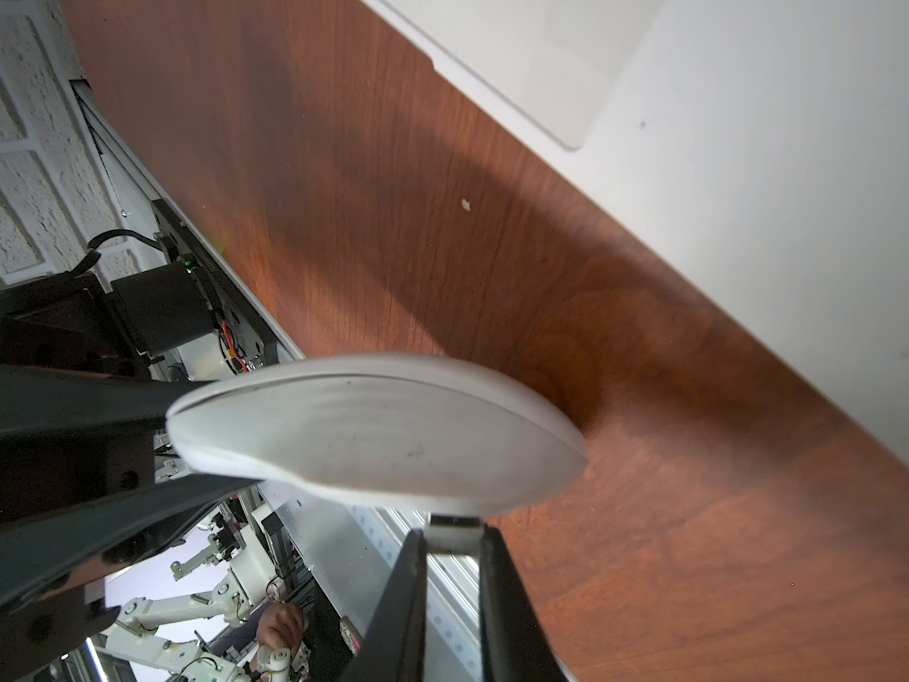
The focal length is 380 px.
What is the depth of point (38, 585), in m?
0.097
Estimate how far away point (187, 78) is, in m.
0.211
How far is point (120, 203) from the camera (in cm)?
51.5
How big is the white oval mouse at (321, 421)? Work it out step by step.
Physical span ≈ 10.1 cm
Opposite edges: (172, 405), (585, 451)
Apparent span = √((585 − 172)² + (451 − 405)²) = 416 px
